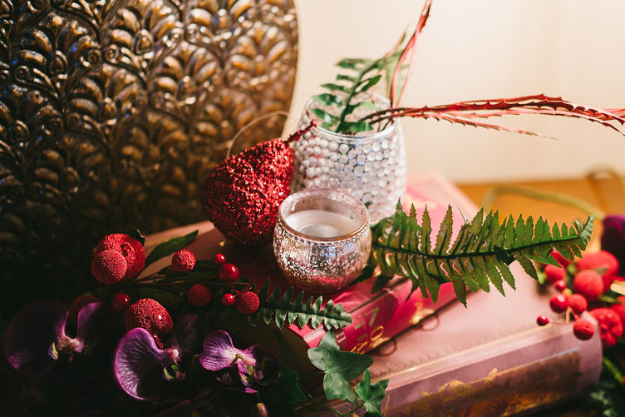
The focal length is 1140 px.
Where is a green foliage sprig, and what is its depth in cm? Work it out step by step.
Pixel: (468, 250)
Edge pixels: (371, 256), (588, 239)
Apparent size = √((588 - 371)² + (256 - 239)²) = 218 px
True size ≈ 12.5 cm
Depth = focal length · true size / apparent size = 1140 · 12.5 / 218 = 65.4 cm
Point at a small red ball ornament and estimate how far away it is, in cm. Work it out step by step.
Pixel: (249, 191)
Edge pixels: (223, 233), (282, 141)
Apparent size = √((282 - 223)² + (233 - 141)²) = 109 px
True size ≈ 6.4 cm
Depth = focal length · true size / apparent size = 1140 · 6.4 / 109 = 66.9 cm
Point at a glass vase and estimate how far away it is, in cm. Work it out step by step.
Pixel: (353, 164)
Edge pixels: (292, 146), (405, 181)
Apparent size = √((405 - 292)² + (181 - 146)²) = 118 px
True size ≈ 7.0 cm
Depth = focal length · true size / apparent size = 1140 · 7.0 / 118 = 67.6 cm
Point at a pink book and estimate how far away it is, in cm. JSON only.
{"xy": [419, 394], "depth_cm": 64.8}
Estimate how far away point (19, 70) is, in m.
0.661
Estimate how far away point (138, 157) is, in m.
0.733
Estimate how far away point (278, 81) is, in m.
0.773
